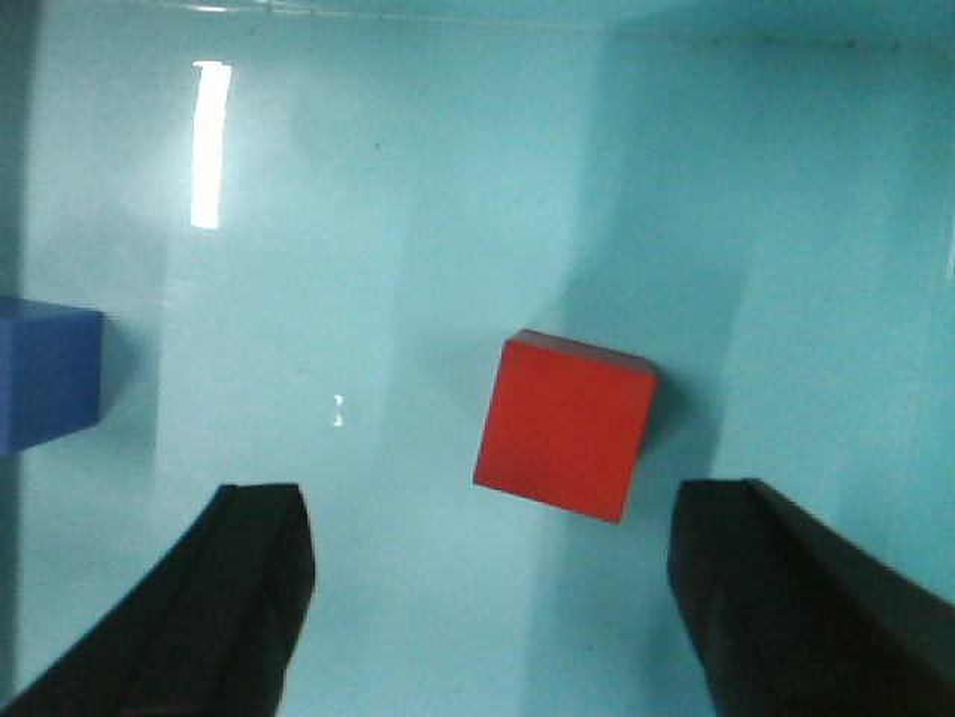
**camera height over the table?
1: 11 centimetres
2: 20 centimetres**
2

